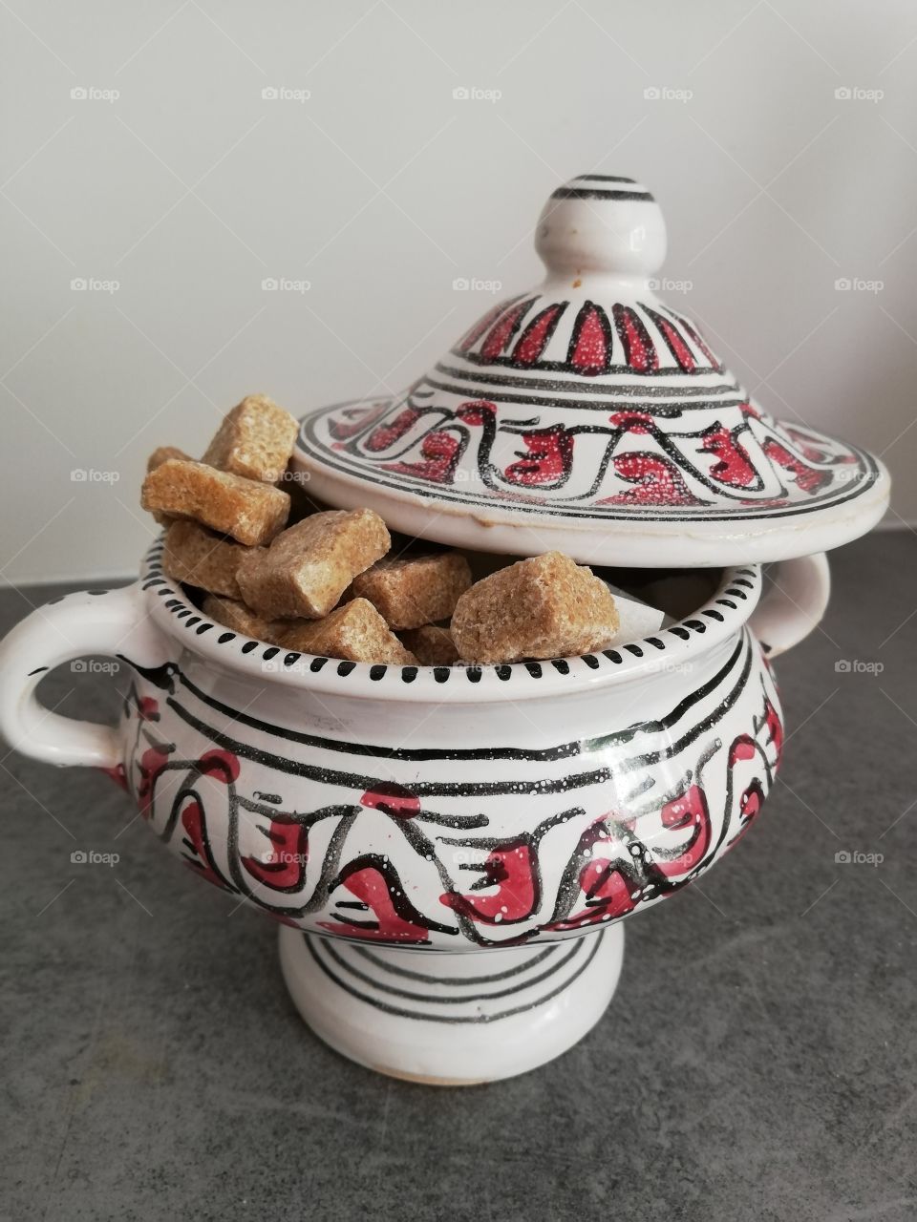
Say which is more distant from the camera: the pedestal foot at pixel <451, 1003> or the lid rim at pixel <602, 529>. Reply in plain English. -> The pedestal foot, I'd say.
Compute the depth of the ceramic lid at pixel <592, 423> in camera coordinates. Measure in millimeters. No need to be exact. Reply in plain English. -> I'd say 236 mm.
Estimate the physical length of the bowl rim at pixel <453, 677> from the picture. Measure in millimeters. No need to be exact. Reply in plain English. -> I'd say 89 mm.
Which would need a longer box to fit in, the pedestal foot at pixel <451, 1003> or the ceramic lid at pixel <592, 423>? Reply in plain English. -> Going with the ceramic lid.
Length of the straight line joining the ceramic lid at pixel <592, 423> and the pedestal foot at pixel <451, 1003>, in millimeters? No need to be exact. Reply in plain English. -> They're about 120 mm apart.
How long is the brown sugar cube at pixel <535, 612> from one end to the other, in millimeters? No need to be exact. Reply in plain English. -> Around 27 mm, longest side.
